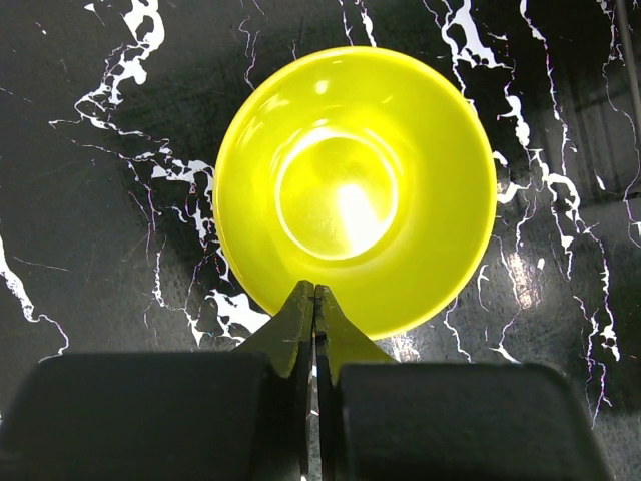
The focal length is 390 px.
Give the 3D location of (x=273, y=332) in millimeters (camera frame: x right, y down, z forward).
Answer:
(-12, 21, 95)

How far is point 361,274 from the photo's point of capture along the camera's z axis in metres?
0.19

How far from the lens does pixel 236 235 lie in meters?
0.15

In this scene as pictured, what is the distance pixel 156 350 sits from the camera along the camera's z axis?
0.19 m

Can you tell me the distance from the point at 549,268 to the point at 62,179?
26.3 centimetres

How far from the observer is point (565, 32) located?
0.21 metres

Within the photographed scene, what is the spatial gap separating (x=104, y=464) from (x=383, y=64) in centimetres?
14.9

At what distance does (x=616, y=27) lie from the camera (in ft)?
0.71

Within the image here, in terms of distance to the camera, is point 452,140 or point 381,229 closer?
point 452,140

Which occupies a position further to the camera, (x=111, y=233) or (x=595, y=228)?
(x=595, y=228)

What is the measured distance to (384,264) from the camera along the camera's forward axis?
193mm

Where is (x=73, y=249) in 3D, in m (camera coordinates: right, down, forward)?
(-0.116, 0.002, 0.181)

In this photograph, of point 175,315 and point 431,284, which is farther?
point 175,315

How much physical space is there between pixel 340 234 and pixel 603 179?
16.5 centimetres

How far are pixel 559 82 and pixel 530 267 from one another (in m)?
0.10

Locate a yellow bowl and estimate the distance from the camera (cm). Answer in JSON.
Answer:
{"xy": [356, 191], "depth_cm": 19.2}

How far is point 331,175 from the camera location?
0.19m

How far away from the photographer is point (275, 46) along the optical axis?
0.18m
